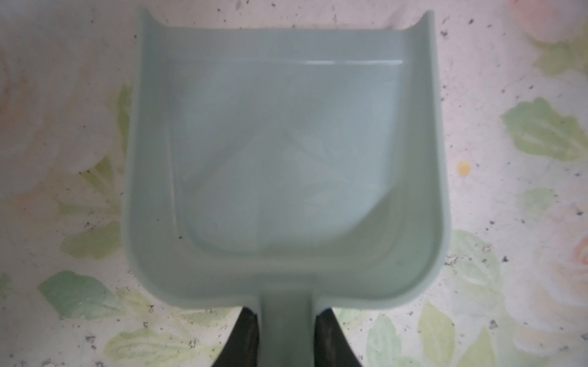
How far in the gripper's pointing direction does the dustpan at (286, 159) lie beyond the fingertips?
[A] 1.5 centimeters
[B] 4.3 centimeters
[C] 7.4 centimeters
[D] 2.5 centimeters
B
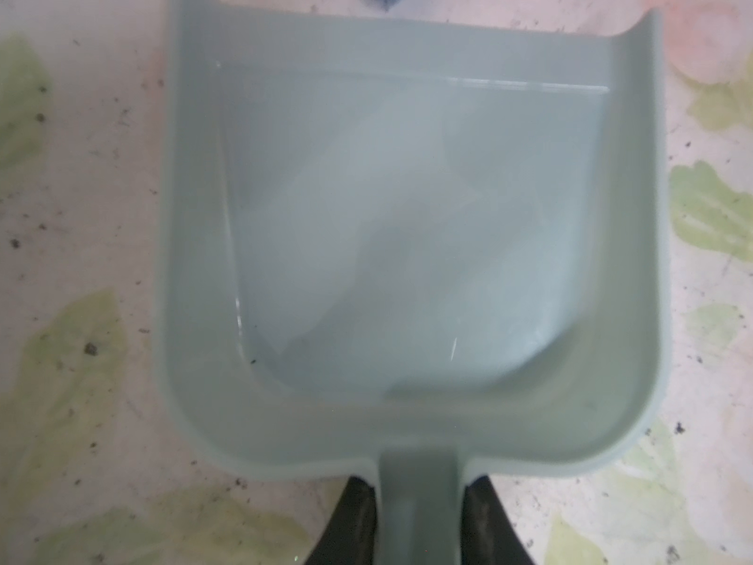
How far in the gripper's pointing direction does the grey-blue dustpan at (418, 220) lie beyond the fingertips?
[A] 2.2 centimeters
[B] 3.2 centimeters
B
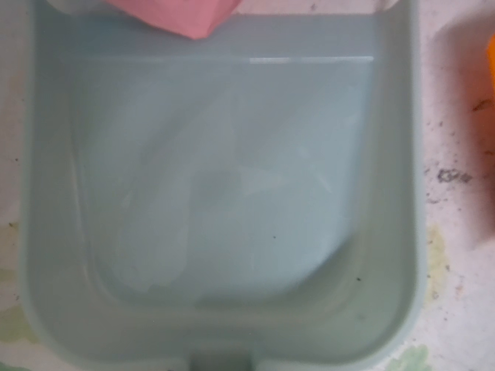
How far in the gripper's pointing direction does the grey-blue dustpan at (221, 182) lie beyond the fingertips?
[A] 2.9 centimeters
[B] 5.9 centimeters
A
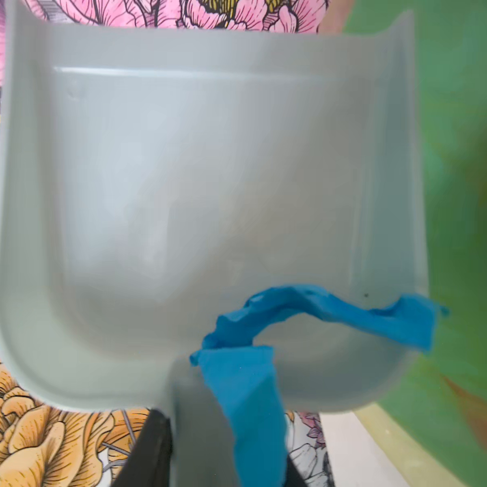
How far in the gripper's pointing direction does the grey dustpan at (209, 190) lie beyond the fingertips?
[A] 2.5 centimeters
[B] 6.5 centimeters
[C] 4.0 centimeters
C
